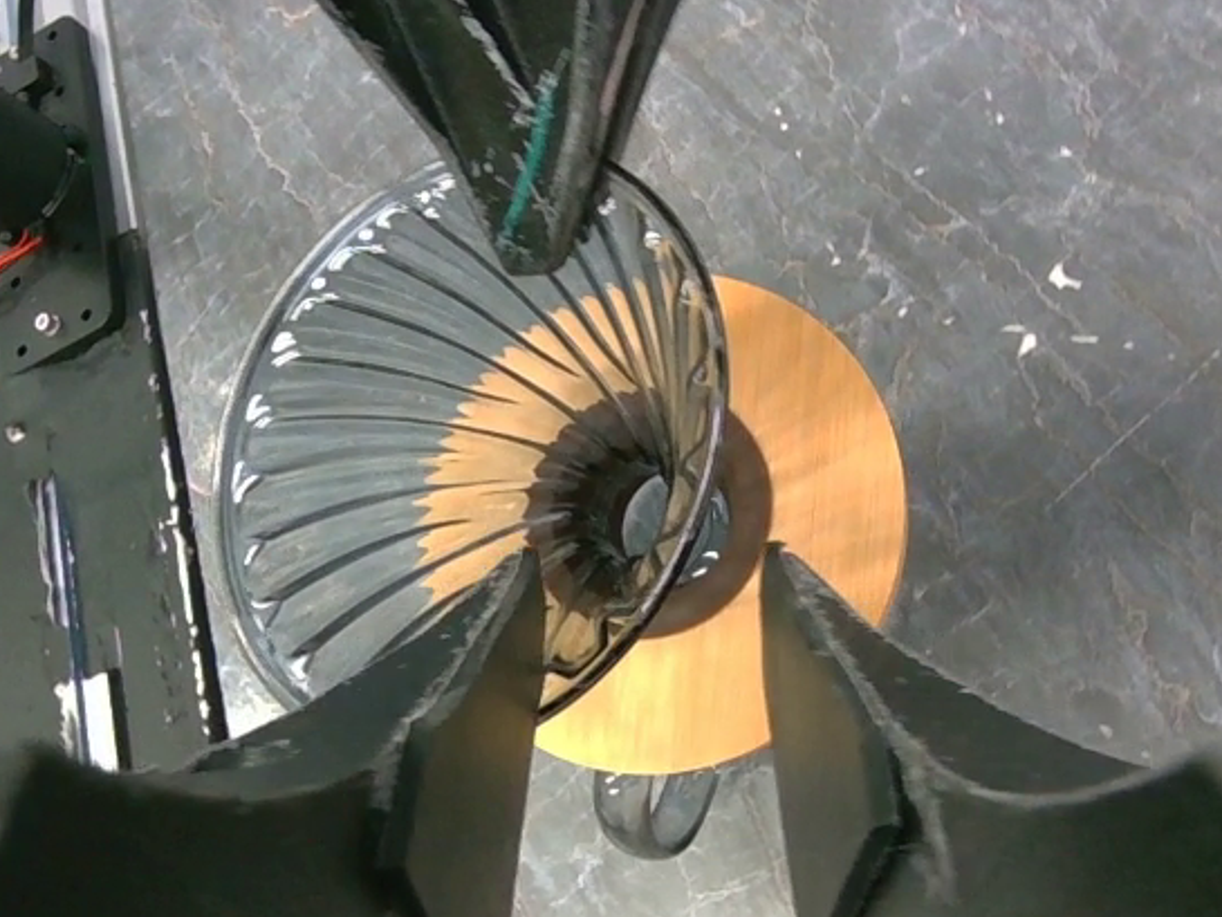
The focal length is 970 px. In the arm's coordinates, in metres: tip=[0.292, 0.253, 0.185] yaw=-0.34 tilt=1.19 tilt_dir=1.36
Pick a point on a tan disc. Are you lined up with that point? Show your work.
Tan disc: pixel (669, 718)
Spot straight below the gripper: (822, 662)
Offset right in the image ≈ -0.020 m
Offset up in the image ≈ -0.020 m
Image right, in the arm's axes = (cos(yaw), sin(yaw)) = (cos(-0.34), sin(-0.34)) = (0.943, -0.333)
Image up, in the arm's axes = (-sin(yaw), cos(yaw)) = (0.333, 0.943)
Move = offset right · image right + offset up · image up = -0.020 · (0.943, -0.333) + (-0.020) · (0.333, 0.943) = (-0.026, -0.012) m
New position = tip + move = (0.292, 0.253) + (-0.026, -0.012) = (0.266, 0.241) m
Length of the move = √((-0.026)² + (-0.012)²) = 0.029 m
Lined up (within 0.02 m)? 0.029 ≥ 0.02, so no
